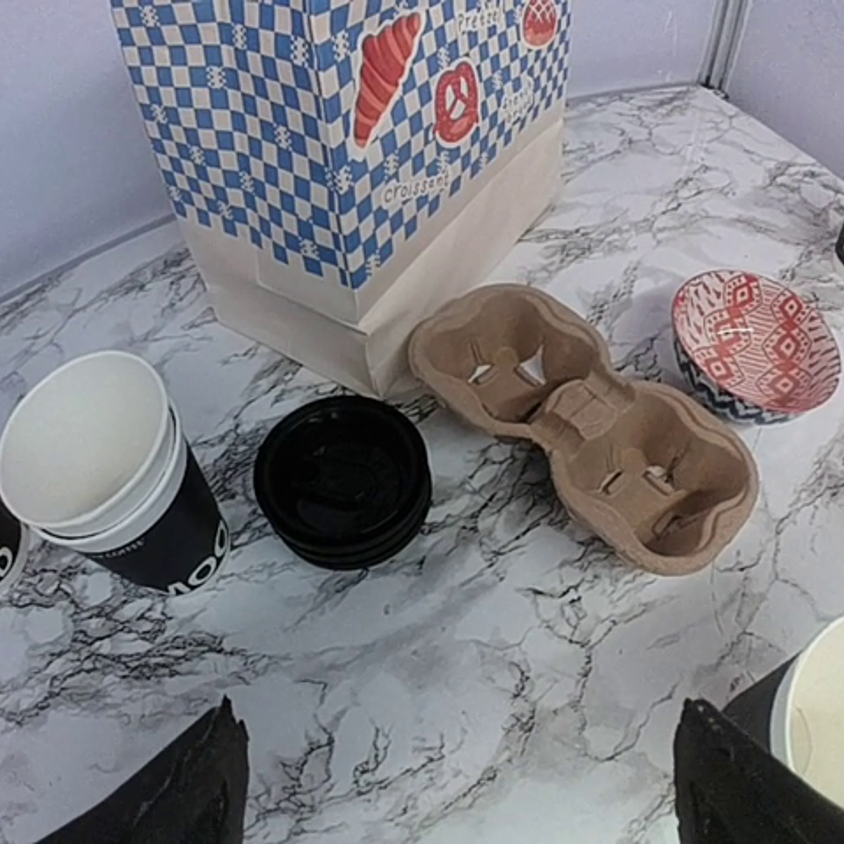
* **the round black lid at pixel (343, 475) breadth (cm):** 8.9
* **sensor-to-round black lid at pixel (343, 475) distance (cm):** 31.4
